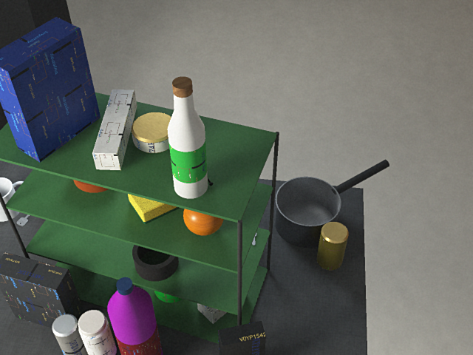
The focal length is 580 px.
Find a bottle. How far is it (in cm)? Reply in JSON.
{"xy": [134, 320], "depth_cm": 111.7}
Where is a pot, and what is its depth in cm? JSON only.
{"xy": [312, 205], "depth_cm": 162.0}
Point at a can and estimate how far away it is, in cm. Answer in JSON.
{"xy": [69, 335], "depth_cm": 121.8}
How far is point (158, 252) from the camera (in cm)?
132.2
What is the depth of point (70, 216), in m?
1.194
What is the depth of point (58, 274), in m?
1.244
